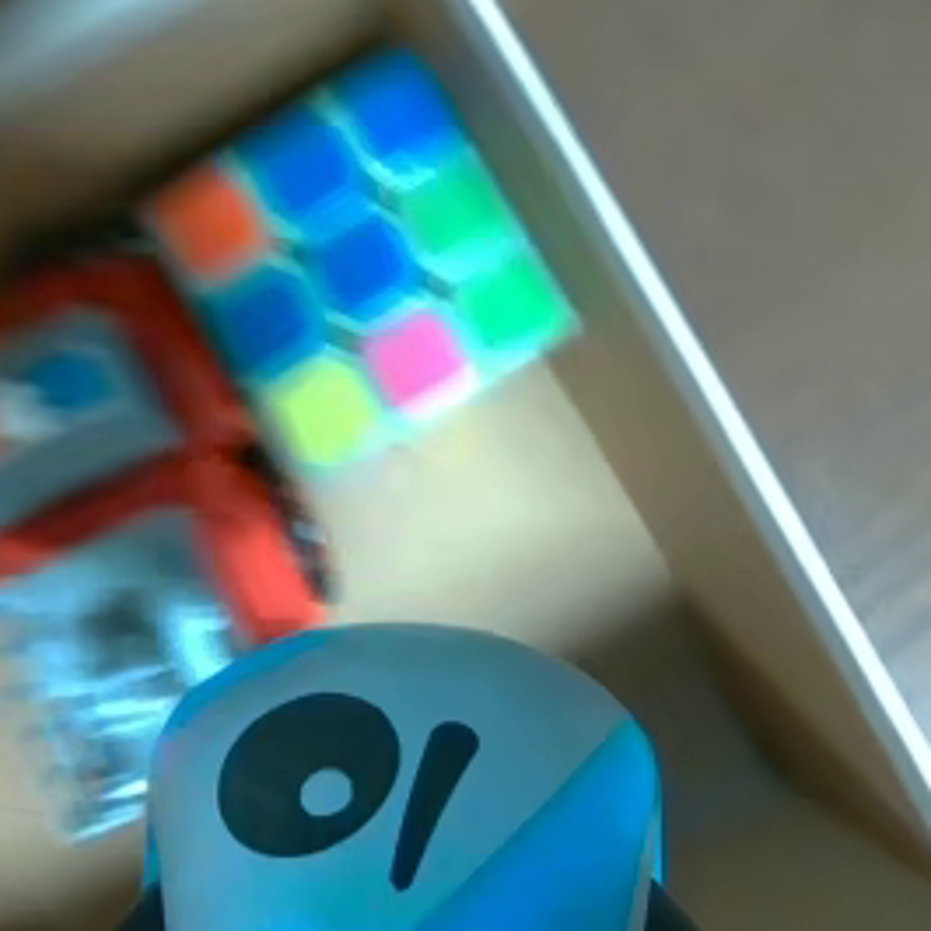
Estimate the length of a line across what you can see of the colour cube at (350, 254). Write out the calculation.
Physical size ≈ 5.8 cm
Edge pixels: (270, 119), (442, 408)
Apparent size = √((442 - 270)² + (408 - 119)²) = 336 px
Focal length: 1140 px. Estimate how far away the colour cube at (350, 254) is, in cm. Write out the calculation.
Depth = focal length · physical size / apparent size = 1140 · 5.8 / 336 = 19.7 cm
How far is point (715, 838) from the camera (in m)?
0.257
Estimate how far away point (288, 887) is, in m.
0.069
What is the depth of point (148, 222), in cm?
19.9
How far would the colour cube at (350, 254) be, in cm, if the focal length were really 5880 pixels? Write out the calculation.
Depth = focal length · physical size / apparent size = 5880 · 5.8 / 336 = 101.5 cm
